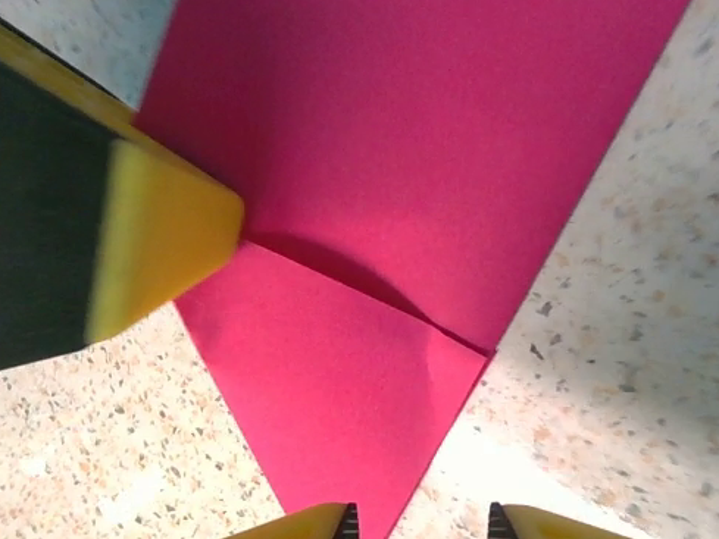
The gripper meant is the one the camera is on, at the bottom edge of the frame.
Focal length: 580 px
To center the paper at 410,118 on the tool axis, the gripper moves 0.3 centimetres to the left and 5.6 centimetres up.
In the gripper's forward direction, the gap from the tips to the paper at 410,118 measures 6.4 centimetres.
